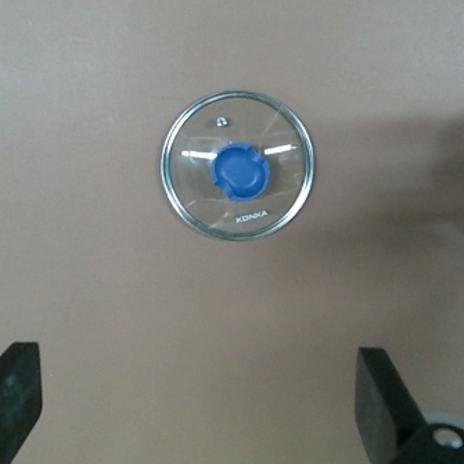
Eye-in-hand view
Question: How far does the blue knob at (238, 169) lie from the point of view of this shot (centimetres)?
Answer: 56.4 cm

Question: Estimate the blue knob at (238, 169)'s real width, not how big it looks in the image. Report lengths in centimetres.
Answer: 6.3 cm

